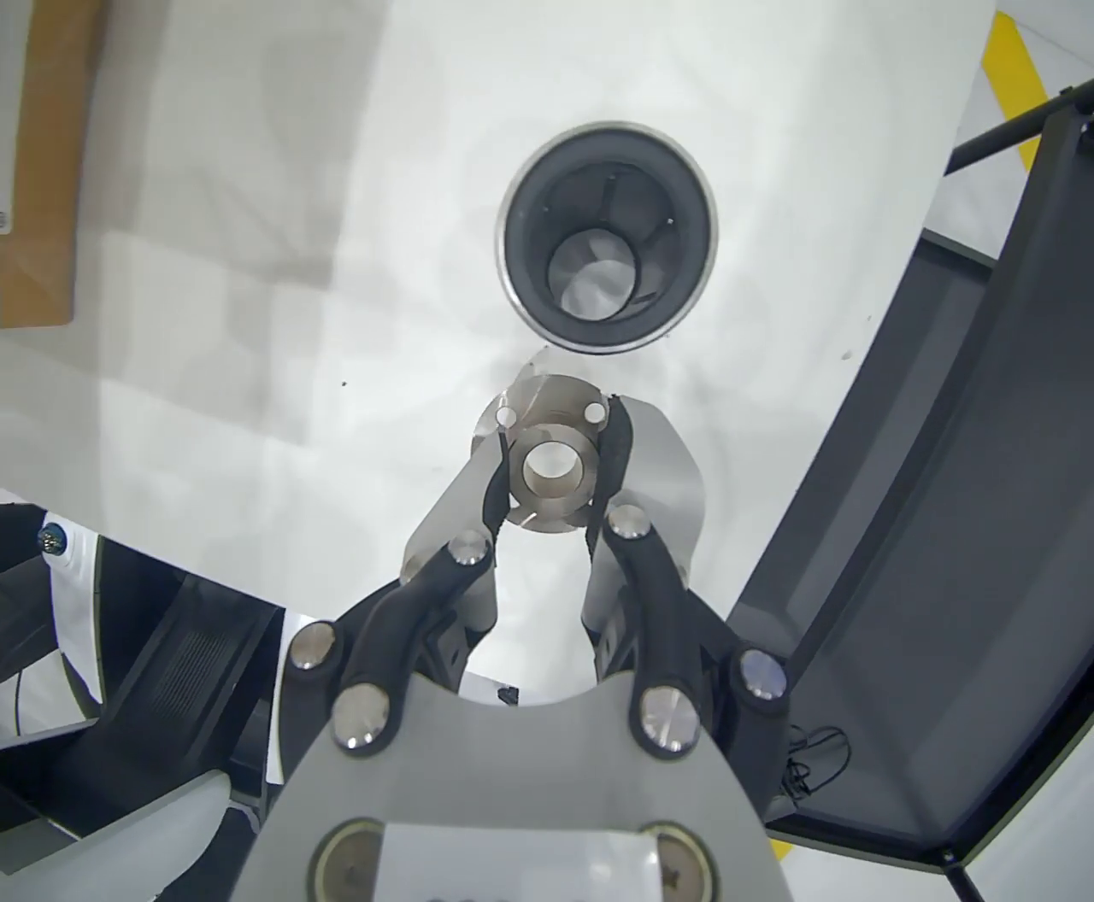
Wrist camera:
The width across the dark cup works out to 0.052 meters.
Of the dark cup and the small metal fitting, the more distant from the viewpoint is the small metal fitting.
The dark cup at pixel (523, 246) and the small metal fitting at pixel (549, 408) are 0.047 meters apart.
